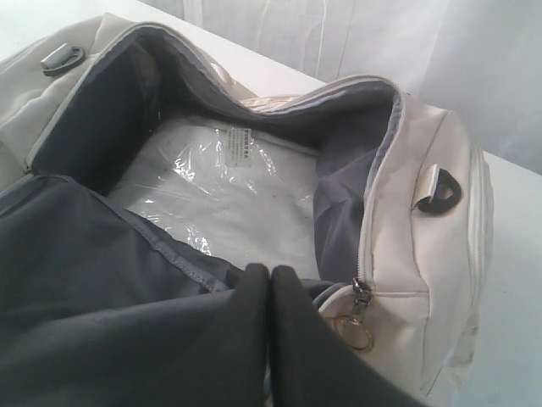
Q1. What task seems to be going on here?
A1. Opening or closing a bag.

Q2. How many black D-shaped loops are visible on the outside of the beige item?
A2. There are two black D-shaped loops.

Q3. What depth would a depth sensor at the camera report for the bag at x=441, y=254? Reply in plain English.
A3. Close to 28.7cm.

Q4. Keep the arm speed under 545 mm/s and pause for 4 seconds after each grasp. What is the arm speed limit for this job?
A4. The arm speed must stay under 545 mm/s.

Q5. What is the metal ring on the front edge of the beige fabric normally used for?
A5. Pulling a zipper open or closed.

